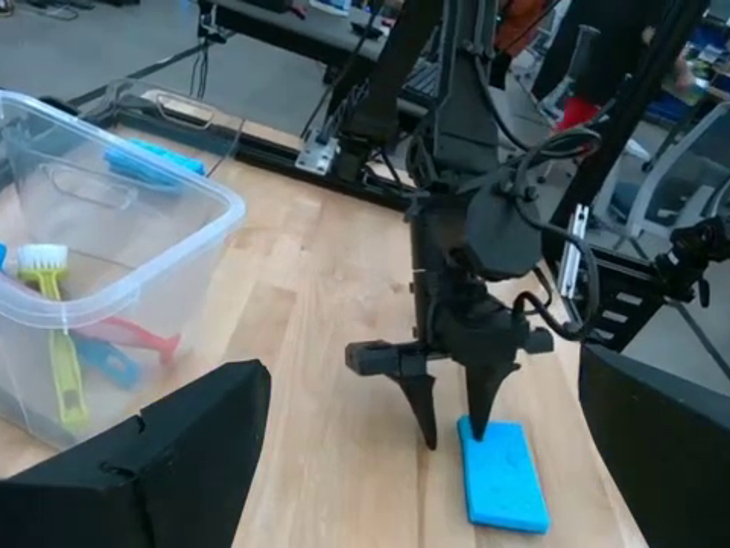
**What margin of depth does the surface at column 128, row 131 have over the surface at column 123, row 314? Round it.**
The gap is 17in.

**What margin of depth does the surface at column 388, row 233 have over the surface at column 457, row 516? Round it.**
The gap is 13in.

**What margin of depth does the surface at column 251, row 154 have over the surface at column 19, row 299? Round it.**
The gap is 21in.

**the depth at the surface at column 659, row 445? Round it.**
It's about 3in away.

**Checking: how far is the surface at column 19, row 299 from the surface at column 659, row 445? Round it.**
Estimated: 11in.

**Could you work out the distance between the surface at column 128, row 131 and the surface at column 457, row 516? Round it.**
I'd say 27in.

